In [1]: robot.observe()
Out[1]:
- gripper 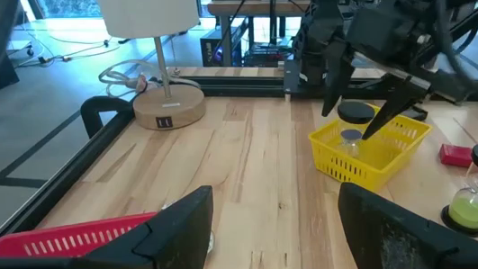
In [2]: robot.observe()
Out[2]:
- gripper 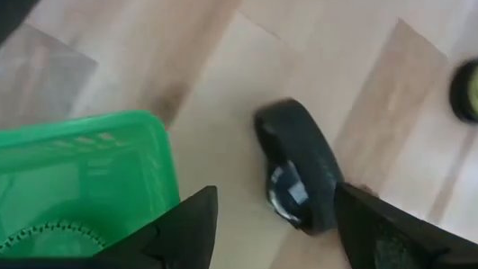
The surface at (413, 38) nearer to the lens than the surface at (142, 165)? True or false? False
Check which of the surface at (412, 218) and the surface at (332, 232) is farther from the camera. The surface at (332, 232)
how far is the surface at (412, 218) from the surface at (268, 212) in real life ~0.3ft
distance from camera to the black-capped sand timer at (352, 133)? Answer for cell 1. ~1.2ft
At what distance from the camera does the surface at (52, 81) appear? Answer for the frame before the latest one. ~10.5ft
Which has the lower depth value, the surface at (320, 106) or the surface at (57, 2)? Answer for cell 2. The surface at (57, 2)
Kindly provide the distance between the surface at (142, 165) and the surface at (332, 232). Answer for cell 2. ~0.4ft
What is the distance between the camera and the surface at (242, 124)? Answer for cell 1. ~1.8ft
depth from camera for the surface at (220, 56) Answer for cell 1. ~8.0ft
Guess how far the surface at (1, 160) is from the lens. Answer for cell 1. ~6.6ft
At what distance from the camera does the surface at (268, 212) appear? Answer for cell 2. ~0.5ft
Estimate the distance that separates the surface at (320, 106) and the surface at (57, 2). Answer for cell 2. ~0.5ft
